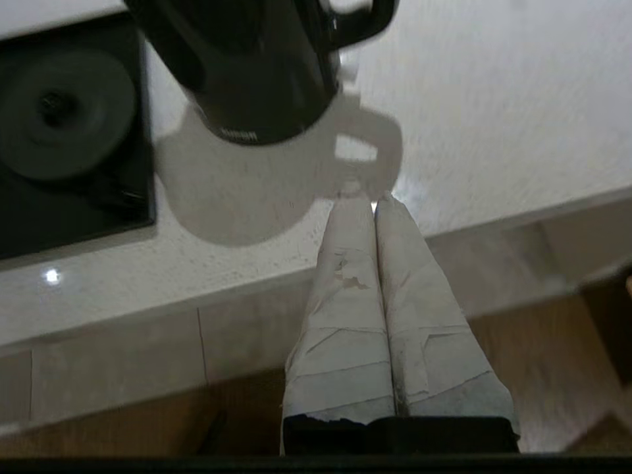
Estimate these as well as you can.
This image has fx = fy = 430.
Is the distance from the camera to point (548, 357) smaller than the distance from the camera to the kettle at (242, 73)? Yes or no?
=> no
